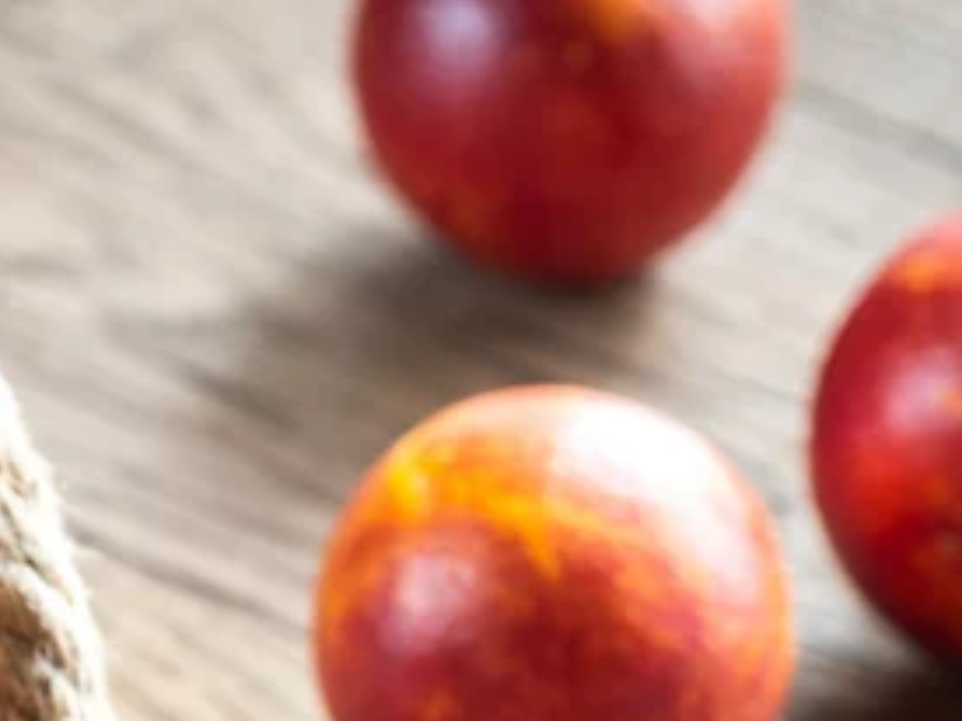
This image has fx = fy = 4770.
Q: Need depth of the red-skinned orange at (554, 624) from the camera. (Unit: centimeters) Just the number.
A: 70.8
